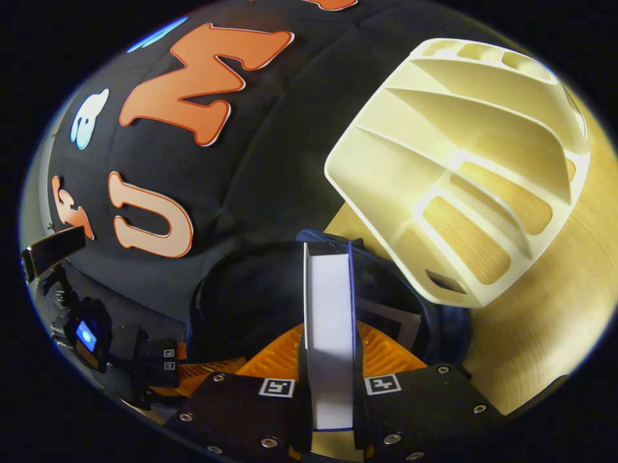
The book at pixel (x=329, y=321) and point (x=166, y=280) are 716 mm apart.
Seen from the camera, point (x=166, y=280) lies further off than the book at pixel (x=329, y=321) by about 473 mm.
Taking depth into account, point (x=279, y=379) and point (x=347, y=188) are 239 mm apart.
